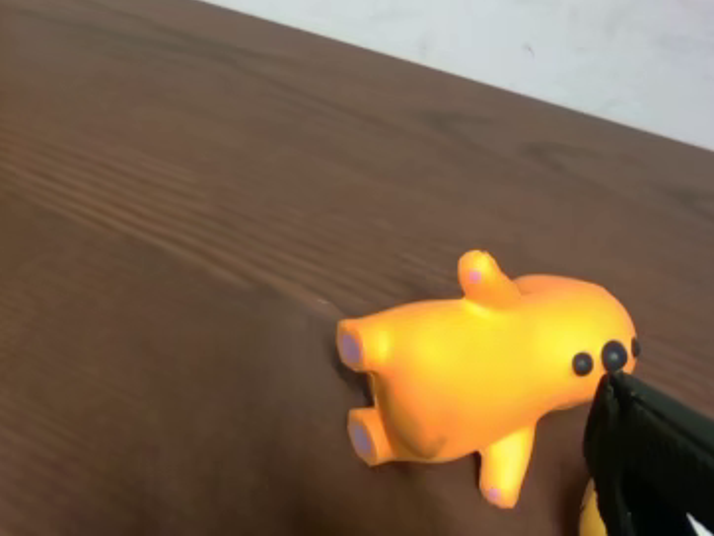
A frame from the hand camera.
Tell me how much farther the gripper must advance to line up with the orange toy.
A) 19.1 cm
B) 12.1 cm
B) 12.1 cm

For alignment with the orange toy, would you move the gripper left or right?
A) right
B) left
A) right

